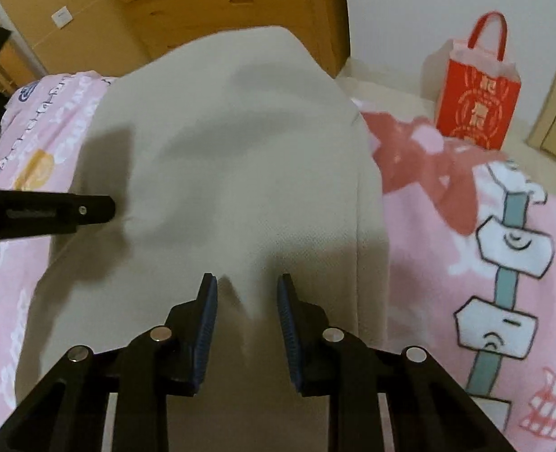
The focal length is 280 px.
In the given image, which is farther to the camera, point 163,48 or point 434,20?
point 163,48

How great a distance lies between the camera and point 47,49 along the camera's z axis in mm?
733

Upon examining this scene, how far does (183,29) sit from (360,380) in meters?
1.276

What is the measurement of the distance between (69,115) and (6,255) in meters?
0.272

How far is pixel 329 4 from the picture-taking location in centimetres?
65.0

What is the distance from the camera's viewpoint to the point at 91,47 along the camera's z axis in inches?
35.75

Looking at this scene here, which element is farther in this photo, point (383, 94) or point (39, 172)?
point (383, 94)

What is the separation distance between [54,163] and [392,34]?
95.0cm

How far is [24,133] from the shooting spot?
40.9 cm

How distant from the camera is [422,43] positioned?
26.19 inches

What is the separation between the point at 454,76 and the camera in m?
0.557

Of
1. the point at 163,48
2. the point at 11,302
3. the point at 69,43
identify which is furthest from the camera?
the point at 163,48

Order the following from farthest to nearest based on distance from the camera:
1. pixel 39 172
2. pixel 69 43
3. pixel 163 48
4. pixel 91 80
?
pixel 163 48 → pixel 69 43 → pixel 91 80 → pixel 39 172

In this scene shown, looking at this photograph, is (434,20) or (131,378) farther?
(434,20)

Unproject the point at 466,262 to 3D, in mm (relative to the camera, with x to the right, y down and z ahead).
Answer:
(104, 20, 130)

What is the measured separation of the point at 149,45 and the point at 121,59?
6.39 inches

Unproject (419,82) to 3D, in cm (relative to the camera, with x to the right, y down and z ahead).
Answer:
(49.9, -47.9, 79.5)

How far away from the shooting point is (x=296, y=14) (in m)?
0.674

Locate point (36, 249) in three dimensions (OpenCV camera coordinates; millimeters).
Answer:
(-261, 28, 225)

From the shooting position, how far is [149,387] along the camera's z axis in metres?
0.057

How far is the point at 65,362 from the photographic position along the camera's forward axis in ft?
0.189

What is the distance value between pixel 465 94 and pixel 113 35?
146.4cm

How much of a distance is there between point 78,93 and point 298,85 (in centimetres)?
51.2
